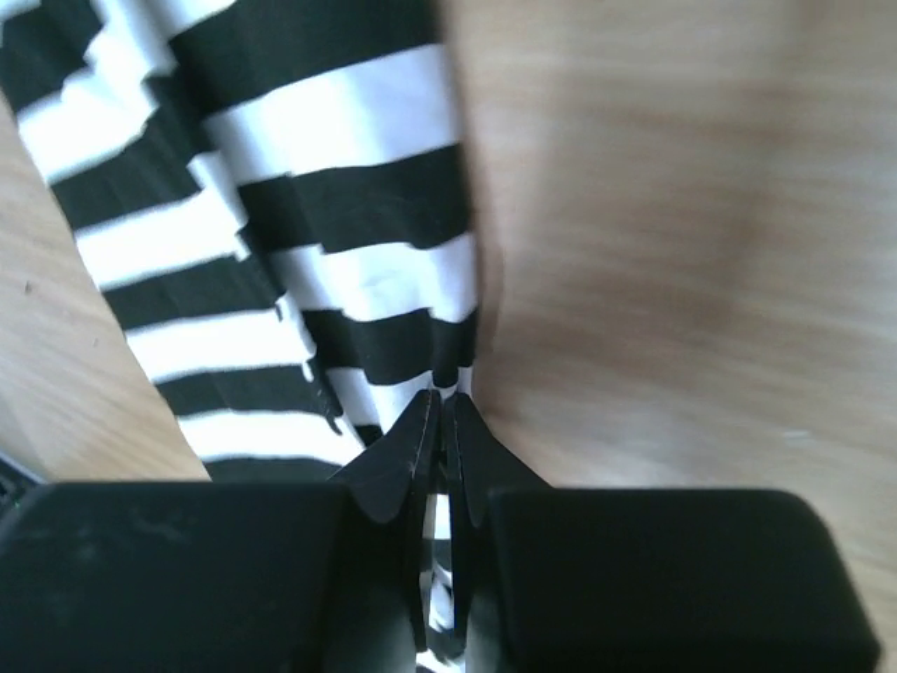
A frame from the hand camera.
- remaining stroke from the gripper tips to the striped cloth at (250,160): 4.5 cm.
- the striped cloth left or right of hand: Left.
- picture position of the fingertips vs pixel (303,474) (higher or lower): Higher.
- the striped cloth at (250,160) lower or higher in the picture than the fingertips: Higher.
